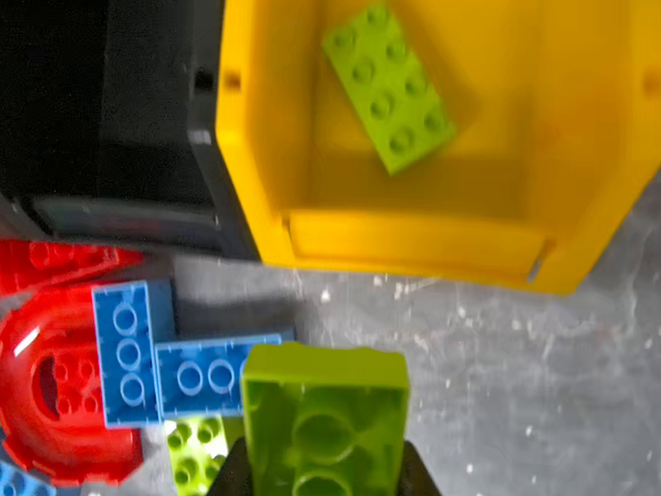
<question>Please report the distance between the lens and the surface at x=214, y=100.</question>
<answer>Roughly 11.9 centimeters from the viewpoint.</answer>
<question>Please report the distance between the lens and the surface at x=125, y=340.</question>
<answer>Roughly 19.6 centimeters from the viewpoint.</answer>
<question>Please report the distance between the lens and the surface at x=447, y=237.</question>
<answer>Roughly 14.4 centimeters from the viewpoint.</answer>
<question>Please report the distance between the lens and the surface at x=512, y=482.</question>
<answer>Roughly 18.3 centimeters from the viewpoint.</answer>
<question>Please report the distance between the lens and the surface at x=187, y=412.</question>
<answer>Roughly 18.9 centimeters from the viewpoint.</answer>
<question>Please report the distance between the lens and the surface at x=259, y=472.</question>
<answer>Roughly 7.5 centimeters from the viewpoint.</answer>
